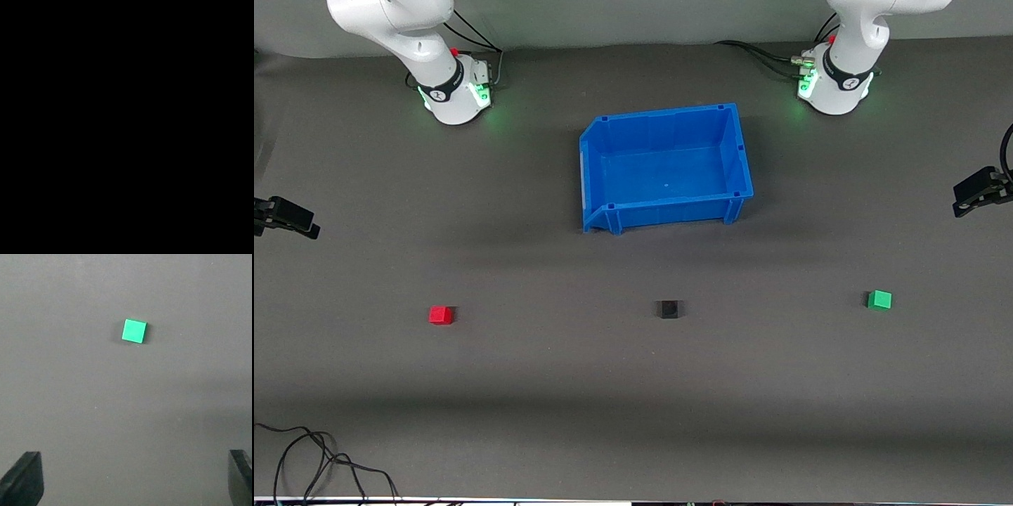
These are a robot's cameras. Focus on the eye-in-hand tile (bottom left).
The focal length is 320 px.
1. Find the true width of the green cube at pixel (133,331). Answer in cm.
4.1
